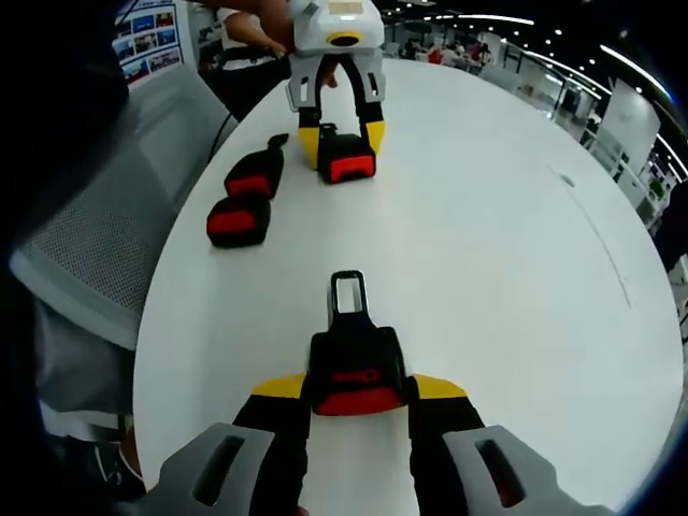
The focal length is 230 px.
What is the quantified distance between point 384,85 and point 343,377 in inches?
10.15

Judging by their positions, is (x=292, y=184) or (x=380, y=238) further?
(x=292, y=184)

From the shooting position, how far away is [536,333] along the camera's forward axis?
0.431 ft

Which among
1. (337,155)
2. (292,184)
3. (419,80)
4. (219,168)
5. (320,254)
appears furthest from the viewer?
(419,80)

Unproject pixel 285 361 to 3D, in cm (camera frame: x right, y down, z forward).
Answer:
(-4.2, 6.0, 13.1)

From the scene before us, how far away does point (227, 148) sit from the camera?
291 millimetres

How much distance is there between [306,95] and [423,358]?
0.817 feet

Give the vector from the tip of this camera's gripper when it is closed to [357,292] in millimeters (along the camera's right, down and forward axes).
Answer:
(0, -44, 23)

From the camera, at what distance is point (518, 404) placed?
105mm

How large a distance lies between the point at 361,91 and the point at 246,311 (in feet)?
0.754

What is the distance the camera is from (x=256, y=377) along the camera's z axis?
0.125 meters

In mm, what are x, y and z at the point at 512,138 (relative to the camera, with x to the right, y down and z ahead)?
(331, -264, 327)

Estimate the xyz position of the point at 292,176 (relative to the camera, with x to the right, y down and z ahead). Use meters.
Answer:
(-0.064, -0.098, 0.232)

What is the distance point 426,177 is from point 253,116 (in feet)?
1.266

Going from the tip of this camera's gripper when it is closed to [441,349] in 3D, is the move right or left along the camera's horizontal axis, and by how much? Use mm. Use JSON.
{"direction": "right", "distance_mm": 54}

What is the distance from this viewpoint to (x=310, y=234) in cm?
18.5

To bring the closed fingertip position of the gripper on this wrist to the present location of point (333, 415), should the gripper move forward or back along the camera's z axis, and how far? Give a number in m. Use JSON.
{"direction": "back", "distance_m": 0.031}

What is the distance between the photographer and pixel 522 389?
110mm

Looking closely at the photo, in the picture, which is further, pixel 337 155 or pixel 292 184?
pixel 292 184

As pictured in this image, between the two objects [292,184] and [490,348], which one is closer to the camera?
[490,348]

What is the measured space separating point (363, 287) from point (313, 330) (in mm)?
43

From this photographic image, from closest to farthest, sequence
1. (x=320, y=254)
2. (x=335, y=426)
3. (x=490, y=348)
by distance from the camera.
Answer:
(x=335, y=426), (x=490, y=348), (x=320, y=254)

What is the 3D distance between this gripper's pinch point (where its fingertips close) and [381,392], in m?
0.031

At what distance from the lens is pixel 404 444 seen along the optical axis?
0.102m

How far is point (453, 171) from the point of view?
0.778 feet

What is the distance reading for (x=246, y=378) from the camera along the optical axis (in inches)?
4.88

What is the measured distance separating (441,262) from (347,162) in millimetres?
125
